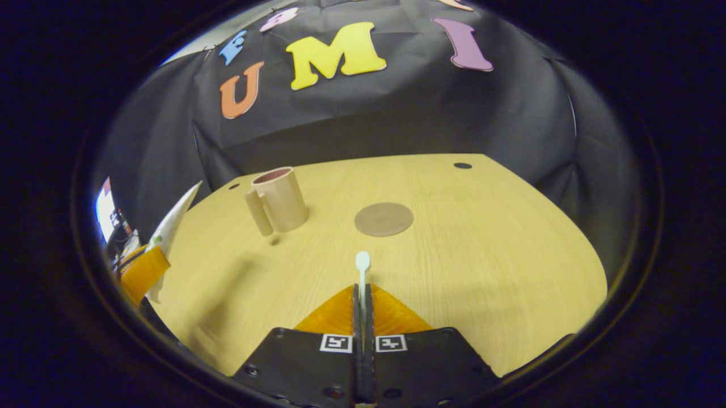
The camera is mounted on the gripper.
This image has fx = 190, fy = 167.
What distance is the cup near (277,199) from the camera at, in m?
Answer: 0.261m.
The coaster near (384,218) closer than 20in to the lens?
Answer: Yes.
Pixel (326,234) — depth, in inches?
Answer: 10.7in.
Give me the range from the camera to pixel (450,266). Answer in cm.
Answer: 18.4cm.
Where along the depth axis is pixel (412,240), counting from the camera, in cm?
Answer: 23.4cm.
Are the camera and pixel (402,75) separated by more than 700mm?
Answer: No.
